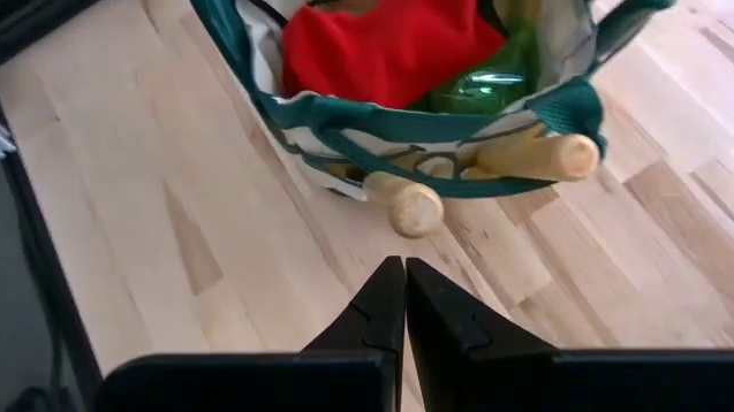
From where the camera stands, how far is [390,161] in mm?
209

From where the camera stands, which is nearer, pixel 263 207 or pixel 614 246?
pixel 614 246

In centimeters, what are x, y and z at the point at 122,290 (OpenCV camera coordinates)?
(-22.2, 7.7, 34.2)

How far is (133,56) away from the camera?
0.401 metres

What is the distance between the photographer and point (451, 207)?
30.9 centimetres

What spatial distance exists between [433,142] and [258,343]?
0.226m

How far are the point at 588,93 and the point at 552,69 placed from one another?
54mm

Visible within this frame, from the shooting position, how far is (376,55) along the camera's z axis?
0.675 feet

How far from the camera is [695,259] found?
27.0cm

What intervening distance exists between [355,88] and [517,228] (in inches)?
6.89

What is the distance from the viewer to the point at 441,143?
0.192 metres

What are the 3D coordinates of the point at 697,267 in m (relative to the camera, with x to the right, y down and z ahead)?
(0.245, 0.046, 0.269)

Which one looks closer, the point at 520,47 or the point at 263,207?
the point at 520,47

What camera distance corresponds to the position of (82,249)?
35.9cm

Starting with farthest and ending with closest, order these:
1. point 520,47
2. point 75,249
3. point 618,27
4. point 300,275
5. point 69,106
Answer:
point 69,106, point 75,249, point 300,275, point 520,47, point 618,27

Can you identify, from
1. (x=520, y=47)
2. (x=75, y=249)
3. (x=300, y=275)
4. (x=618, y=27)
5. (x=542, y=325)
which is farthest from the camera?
(x=75, y=249)

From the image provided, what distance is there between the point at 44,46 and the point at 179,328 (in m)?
0.363

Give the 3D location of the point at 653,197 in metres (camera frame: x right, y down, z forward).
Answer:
(0.224, -0.007, 0.284)

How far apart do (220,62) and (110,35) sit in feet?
0.477

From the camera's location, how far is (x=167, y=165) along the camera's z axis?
0.363 m

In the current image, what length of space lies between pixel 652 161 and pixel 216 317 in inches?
14.98

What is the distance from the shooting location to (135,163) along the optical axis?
1.214 ft

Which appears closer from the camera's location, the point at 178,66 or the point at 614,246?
the point at 614,246
